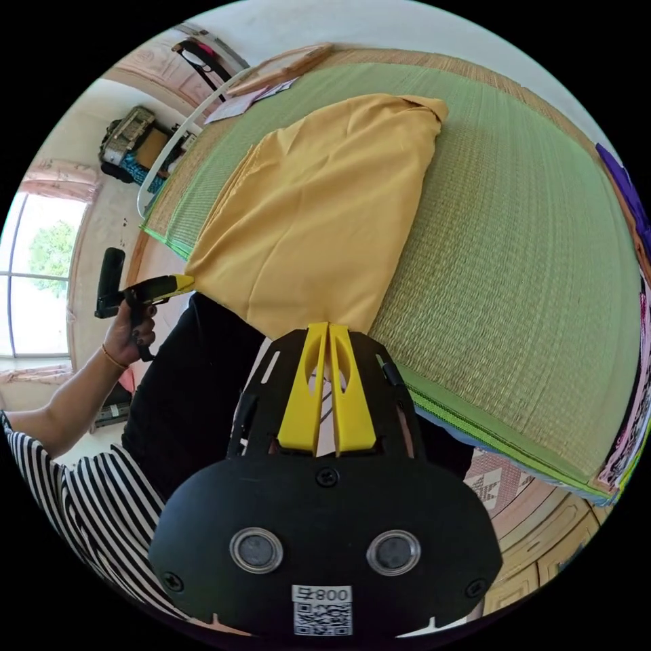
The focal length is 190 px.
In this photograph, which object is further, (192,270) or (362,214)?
(192,270)

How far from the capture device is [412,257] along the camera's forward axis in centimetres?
17.4

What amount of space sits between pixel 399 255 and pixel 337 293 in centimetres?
7.1

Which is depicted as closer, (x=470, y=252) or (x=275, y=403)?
(x=275, y=403)

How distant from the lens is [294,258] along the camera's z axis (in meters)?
0.192

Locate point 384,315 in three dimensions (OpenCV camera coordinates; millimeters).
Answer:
(53, -14, 180)

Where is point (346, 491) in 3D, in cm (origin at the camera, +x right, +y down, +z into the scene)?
(0.5, 4.4, 4.1)

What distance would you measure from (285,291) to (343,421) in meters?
0.156

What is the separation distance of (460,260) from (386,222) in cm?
8.3

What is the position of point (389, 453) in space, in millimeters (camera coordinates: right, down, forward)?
(20, 41, 55)

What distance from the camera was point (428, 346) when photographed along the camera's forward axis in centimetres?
16.5

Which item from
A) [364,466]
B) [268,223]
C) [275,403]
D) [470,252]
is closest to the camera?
[364,466]

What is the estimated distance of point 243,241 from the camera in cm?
22.3

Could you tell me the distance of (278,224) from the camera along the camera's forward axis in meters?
0.207

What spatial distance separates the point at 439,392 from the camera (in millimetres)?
158

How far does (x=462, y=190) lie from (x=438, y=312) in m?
0.157

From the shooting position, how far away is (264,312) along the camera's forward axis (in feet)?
0.676

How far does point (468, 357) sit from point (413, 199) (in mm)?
166

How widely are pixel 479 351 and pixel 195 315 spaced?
44.4cm

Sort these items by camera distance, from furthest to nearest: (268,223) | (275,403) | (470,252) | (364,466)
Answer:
1. (268,223)
2. (470,252)
3. (275,403)
4. (364,466)

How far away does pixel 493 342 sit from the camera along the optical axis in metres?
0.144

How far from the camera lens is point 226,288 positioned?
0.730 ft

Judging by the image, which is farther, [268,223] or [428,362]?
[268,223]
